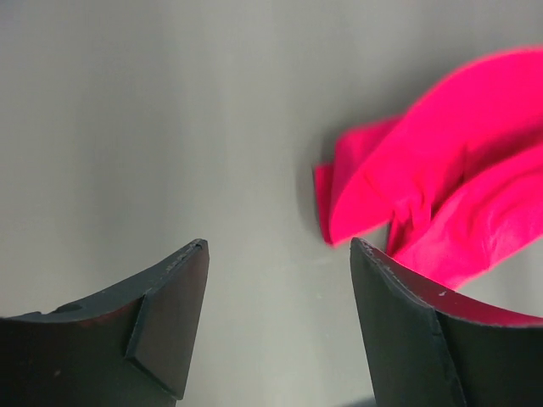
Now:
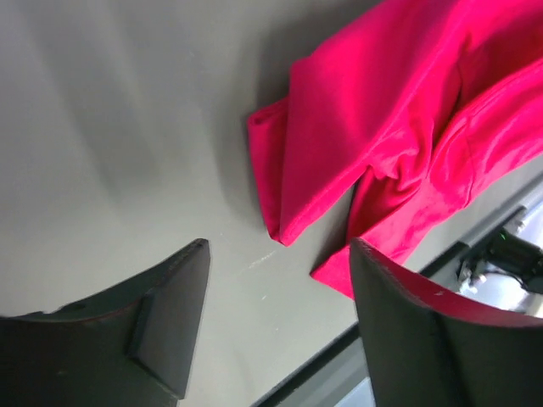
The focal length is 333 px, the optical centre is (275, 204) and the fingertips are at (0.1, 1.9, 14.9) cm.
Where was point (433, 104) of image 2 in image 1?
[436, 178]
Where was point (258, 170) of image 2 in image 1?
[319, 198]
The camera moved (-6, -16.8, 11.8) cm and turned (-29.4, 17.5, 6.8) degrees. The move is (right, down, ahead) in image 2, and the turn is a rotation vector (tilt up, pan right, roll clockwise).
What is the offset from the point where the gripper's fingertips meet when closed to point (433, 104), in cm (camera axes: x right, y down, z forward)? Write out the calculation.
In image 1: (436, 178)
Lens distortion: small
Corrected for the turn = (436, 178) rotated by (29.4, -17.5, -6.8) degrees = (326, -23)
Disparity in y = -23 − 104 = -127 px
Pixels from centre = -23 − 204 = -227 px
Depth = (focal length × move down − pixels from centre × move ahead) ÷ disparity = (333 × (-16.8) − (-227) × 11.8) ÷ (-127) = (-5594.4 − (-2678.6)) ÷ (-127) = -2915.8 ÷ (-127) = 23.0 cm
Right of the camera = (x − centre x) × depth ÷ focal length = (433 − 275) × 23.0 ÷ 333 = 10.9 cm
Down from the camera = (y − centre y) × depth ÷ focal length = (104 − 204) × 23.0 ÷ 333 = -6.9 cm
From the fingertips = (right, down, depth) − fingertips = (10.9, -6.9, 23.0) − (0.1, 1.9, 14.9) = (10.8, -8.8, 8.1) cm
Would closing now pinch that exact spot? no
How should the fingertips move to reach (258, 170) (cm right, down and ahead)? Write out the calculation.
In image 1: (319, 198)
Lens distortion: small
Corrected for the turn = (319, 198) rotated by (29.4, -17.5, -6.8) degrees = (200, 7)
Disparity in y = 7 − 170 = -163 px
Pixels from centre = 7 − 204 = -197 px
Depth = (focal length × move down − pixels from centre × move ahead) ÷ disparity = (333 × (-16.8) − (-197) × 11.8) ÷ (-163) = (-5594.4 − (-2324.6)) ÷ (-163) = -3269.8 ÷ (-163) = 20.1 cm
Right of the camera = (x − centre x) × depth ÷ focal length = (258 − 275) × 20.1 ÷ 333 = -1.0 cm
Down from the camera = (y − centre y) × depth ÷ focal length = (170 − 204) × 20.1 ÷ 333 = -2.1 cm
From the fingertips = (right, down, depth) − fingertips = (-1.0, -2.1, 20.1) − (0.1, 1.9, 14.9) = (-1.1, -4.0, 5.2) cm
Would closing now pinch that exact spot? no
